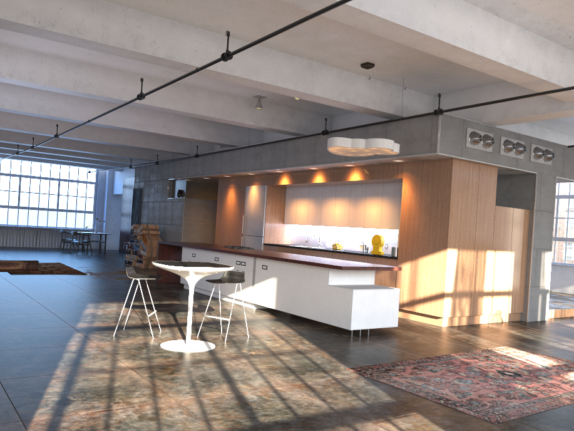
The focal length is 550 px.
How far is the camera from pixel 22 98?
11.5 meters

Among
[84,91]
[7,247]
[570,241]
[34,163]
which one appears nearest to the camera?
[84,91]

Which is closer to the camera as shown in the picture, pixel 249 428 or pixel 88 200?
pixel 249 428

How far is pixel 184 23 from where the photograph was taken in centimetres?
724

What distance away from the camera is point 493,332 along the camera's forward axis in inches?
337

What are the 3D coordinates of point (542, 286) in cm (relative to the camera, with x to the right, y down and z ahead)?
(477, 132, 1016)

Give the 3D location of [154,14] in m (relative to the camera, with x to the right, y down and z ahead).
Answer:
(-1.65, -2.49, 7.01)

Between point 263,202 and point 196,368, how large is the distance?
8183mm

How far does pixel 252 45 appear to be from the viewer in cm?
587

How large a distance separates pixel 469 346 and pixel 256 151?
23.6 feet

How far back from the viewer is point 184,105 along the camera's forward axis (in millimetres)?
10395

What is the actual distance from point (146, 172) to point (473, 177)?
491 inches

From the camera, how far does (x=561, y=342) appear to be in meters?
7.95

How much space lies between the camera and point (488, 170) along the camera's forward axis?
30.6 feet

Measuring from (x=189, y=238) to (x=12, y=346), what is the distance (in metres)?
10.4

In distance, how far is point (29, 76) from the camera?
8.93m

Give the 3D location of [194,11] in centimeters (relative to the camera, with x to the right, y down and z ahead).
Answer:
(-111, -246, 681)

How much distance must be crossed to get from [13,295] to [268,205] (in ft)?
19.4

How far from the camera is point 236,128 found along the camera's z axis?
14296 millimetres

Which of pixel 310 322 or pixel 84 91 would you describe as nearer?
pixel 310 322

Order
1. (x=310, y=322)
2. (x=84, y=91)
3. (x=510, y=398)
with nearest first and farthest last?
(x=510, y=398)
(x=310, y=322)
(x=84, y=91)

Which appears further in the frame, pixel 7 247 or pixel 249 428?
pixel 7 247

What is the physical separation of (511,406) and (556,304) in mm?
7900
